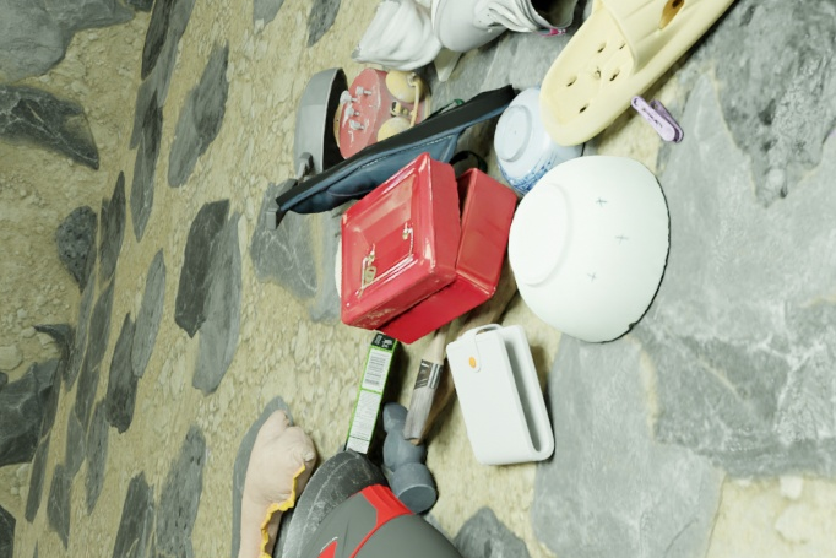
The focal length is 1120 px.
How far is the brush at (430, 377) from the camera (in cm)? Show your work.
Edge pixels: (443, 326), (409, 442)
Actual size across the view ≈ 11.4 cm
Apparent size = √((443 − 409)² + (442 − 326)²) = 121 px
Distance from the camera = focal length × actual size / apparent size = 1120 × 11.4 / 121 = 105.5 cm
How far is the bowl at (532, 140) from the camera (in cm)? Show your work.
Edge pixels: (522, 90), (574, 158)
Actual size across the view ≈ 7.8 cm
Apparent size = √((574 − 522)² + (158 − 90)²) = 86 px
Distance from the camera = focal length × actual size / apparent size = 1120 × 7.8 / 86 = 101.6 cm
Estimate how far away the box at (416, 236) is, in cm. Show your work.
Edge pixels: (425, 153), (425, 335)
Actual size across the view ≈ 17.1 cm
Apparent size = 335 − 153 = 182 px
Distance from the camera = focal length × actual size / apparent size = 1120 × 17.1 / 182 = 105.2 cm
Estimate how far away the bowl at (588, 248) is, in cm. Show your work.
Edge pixels: (591, 155), (591, 343)
Actual size across the view ≈ 15.1 cm
Apparent size = 343 − 155 = 188 px
Distance from the camera = focal length × actual size / apparent size = 1120 × 15.1 / 188 = 90.0 cm
